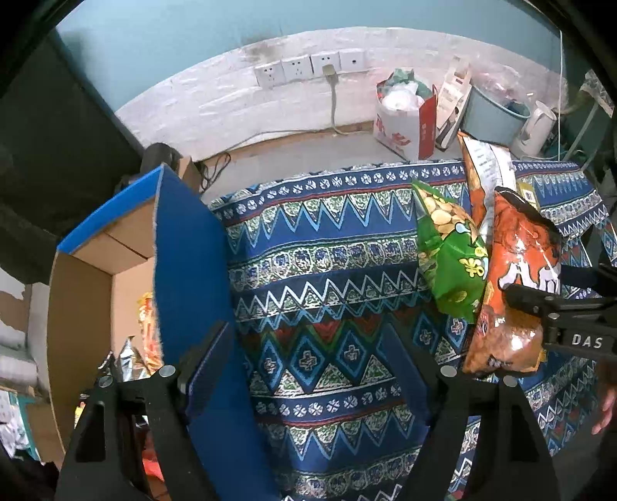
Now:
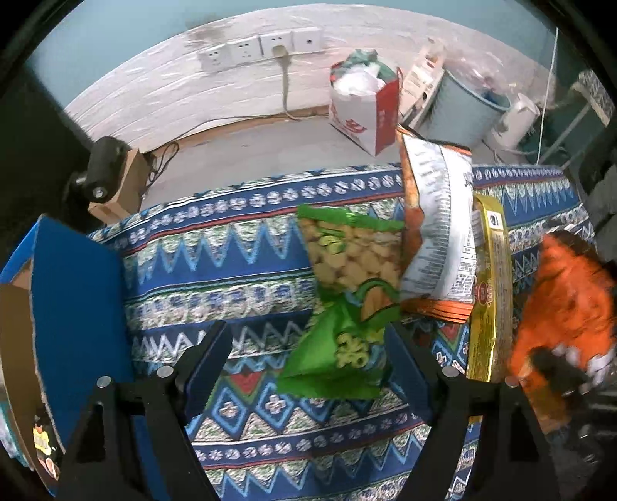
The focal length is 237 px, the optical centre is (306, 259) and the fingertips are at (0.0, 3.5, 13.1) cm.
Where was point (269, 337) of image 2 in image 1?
[385, 284]
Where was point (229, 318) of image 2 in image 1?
[352, 268]
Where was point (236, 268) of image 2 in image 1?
[354, 229]
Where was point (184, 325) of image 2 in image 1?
[311, 275]
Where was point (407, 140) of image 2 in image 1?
[467, 141]
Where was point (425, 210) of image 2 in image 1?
[485, 189]
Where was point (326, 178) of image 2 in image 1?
[414, 166]
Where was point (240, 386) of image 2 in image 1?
[362, 328]
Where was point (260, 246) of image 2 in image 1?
[371, 213]
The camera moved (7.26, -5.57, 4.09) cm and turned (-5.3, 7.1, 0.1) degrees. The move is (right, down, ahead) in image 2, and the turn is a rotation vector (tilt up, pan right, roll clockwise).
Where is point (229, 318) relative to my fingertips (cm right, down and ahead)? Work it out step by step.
Match in image 1: (352, 268)
Lens distortion: small
Without the rotation = (352, 268) rotated by (5.3, -7.1, -0.1) degrees = (322, 246)
Parallax in x = 322 - 229 = 93 px
Pixels from centre = 322 - 306 = 16 px
Depth = (focal length × move right - pixels from centre × move ahead) / parallax = (237 × 7.26 - 16 × 4.09) / 93 = (1720.62 - 65.44) / 93 = 1655.18 / 93 = 17.8 cm
Right of the camera ≈ -6.1 cm
Down from the camera ≈ 4.6 cm
Offset = (right, down, depth) - fingertips = (-6.1, 4.6, 17.8) - (0.0, 3.5, 13.1) = (-6.1, 1.1, 4.7) cm
Between the fingers? no
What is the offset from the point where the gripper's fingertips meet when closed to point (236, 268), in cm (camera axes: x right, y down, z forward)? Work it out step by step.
Match in image 1: (354, 229)
Lens distortion: small
Without the rotation = (354, 229) rotated by (5.3, -7.1, -0.1) degrees = (324, 207)
Parallax in x = 324 - 236 = 88 px
Pixels from centre = 324 - 306 = 18 px
Depth = (focal length × move right - pixels from centre × move ahead) / parallax = (237 × 7.26 - 18 × 4.09) / 88 = (1720.62 - 73.62) / 88 = 1647 / 88 = 18.7 cm
Right of the camera = (x - centre x) × depth / focal length = (236 - 306) × 18.7 / 237 = -5.5 cm
Down from the camera = (y - centre y) × depth / focal length = (268 - 259) × 18.7 / 237 = 0.7 cm
Offset = (right, down, depth) - fingertips = (-5.5, 0.7, 18.7) - (0.0, 3.5, 13.1) = (-5.5, -2.8, 5.6) cm
Between the fingers? no
